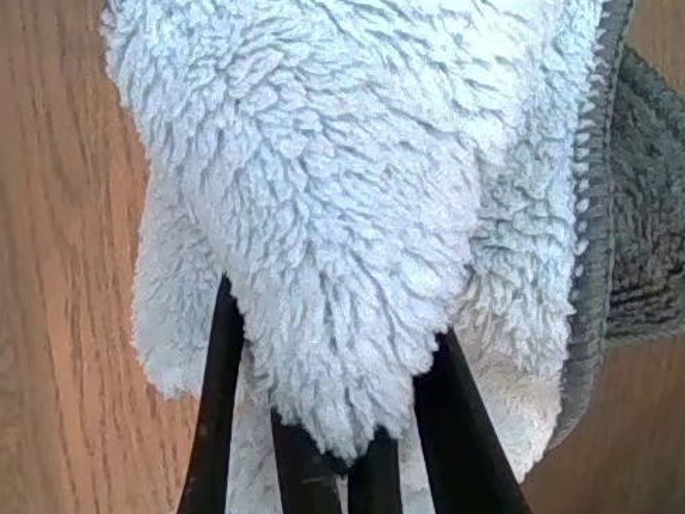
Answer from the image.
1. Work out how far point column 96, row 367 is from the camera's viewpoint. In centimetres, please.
Approximately 49.7 centimetres.
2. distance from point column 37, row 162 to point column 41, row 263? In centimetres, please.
About 5.5 centimetres, straight-line.
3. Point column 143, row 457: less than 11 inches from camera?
No
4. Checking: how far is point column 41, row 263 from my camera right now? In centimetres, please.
Looks like 47.0 centimetres.
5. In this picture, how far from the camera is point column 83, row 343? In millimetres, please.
The depth is 490 millimetres.
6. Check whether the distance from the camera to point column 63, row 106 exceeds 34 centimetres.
Yes
